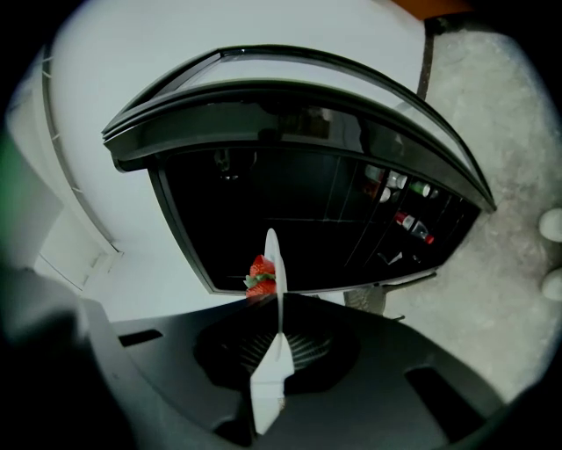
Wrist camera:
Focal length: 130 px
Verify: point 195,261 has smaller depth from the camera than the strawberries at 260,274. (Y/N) N
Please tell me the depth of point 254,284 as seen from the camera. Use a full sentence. Along the camera's viewing axis, point 254,284 is 136 mm out.
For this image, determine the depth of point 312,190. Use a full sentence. Measured from the camera, point 312,190 is 461 mm away.
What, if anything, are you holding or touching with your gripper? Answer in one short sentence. Red strawberries with green leaves appear to be at my gripper's white fingertip.
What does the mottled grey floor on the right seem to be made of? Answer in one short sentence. It seems to be made of concrete or stone.
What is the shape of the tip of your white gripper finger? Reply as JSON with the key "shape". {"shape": "rounded"}
